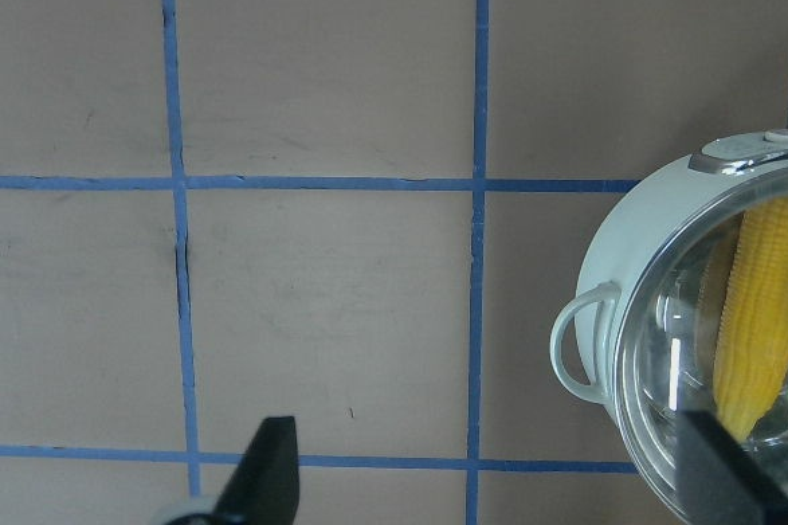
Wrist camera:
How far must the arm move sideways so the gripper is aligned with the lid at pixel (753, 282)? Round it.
Looks like 20 centimeters right.
